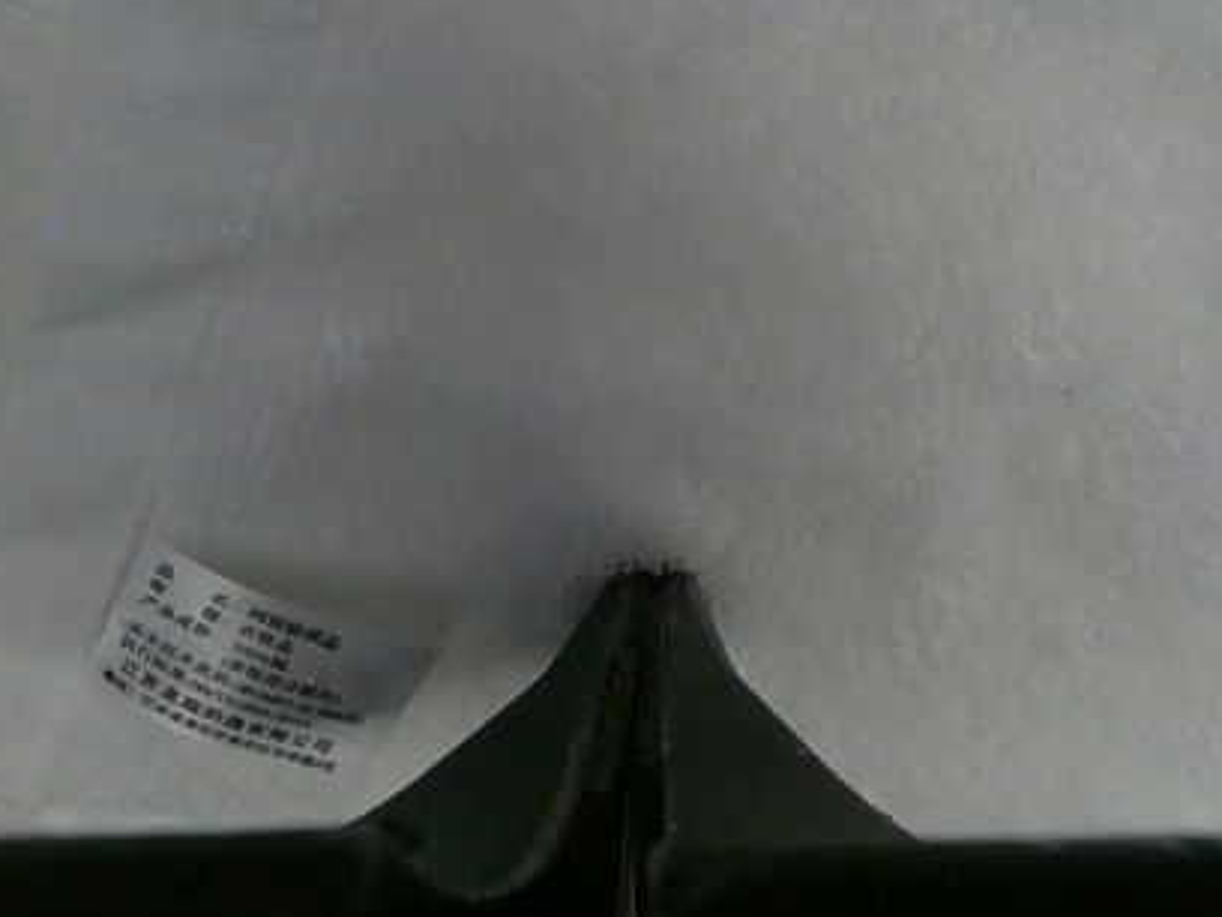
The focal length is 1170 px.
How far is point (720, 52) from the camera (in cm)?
11.1
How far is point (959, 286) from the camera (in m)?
0.129
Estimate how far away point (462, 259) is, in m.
0.120
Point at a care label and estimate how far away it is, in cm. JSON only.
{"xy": [244, 669], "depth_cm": 14.8}
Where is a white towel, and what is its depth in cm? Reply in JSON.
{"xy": [870, 142], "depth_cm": 11.8}
